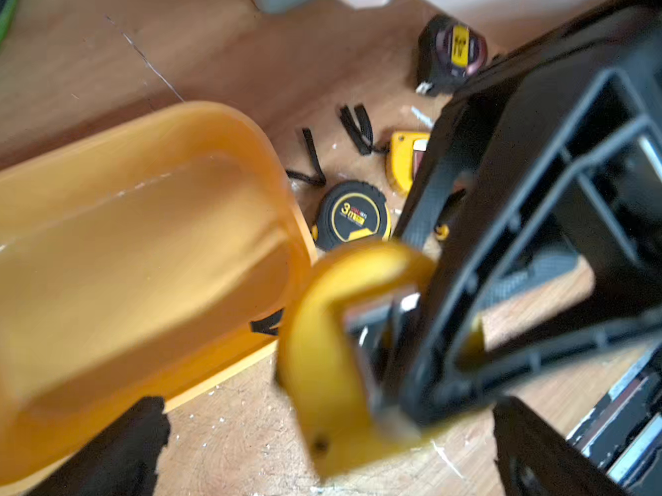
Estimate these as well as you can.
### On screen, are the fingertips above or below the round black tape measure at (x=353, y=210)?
In the picture, the fingertips are below the round black tape measure at (x=353, y=210).

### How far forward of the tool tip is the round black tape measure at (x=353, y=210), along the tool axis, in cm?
Projected onto the approach axis, the distance from the fingertips to the round black tape measure at (x=353, y=210) comes to 18.0 cm.

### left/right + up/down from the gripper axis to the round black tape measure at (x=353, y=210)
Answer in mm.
In the end effector's frame, pointing the fingers straight at the round black tape measure at (x=353, y=210) calls for a shift of 26 mm to the right and 22 mm down.

